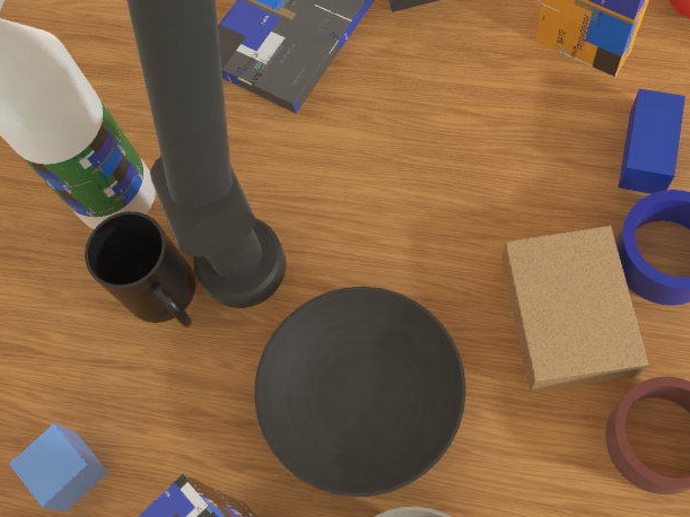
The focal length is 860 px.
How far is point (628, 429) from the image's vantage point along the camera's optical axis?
0.769 meters

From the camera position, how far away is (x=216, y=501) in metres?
0.622

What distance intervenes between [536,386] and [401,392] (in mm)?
123

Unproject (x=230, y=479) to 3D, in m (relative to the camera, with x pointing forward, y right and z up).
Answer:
(0.790, -0.104, -0.202)

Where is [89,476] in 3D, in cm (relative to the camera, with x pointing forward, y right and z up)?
(77.8, -23.0, -19.7)

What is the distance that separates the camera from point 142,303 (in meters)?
0.796

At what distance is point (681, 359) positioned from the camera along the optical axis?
78.7 centimetres

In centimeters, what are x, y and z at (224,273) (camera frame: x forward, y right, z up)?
(80.9, -11.4, -1.4)

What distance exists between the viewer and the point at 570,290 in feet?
2.535

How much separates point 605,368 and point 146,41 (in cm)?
47.6

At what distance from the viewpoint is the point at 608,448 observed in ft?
2.498

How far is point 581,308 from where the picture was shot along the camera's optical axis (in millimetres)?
766

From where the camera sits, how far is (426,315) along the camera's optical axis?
30.95 inches

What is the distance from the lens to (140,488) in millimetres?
795
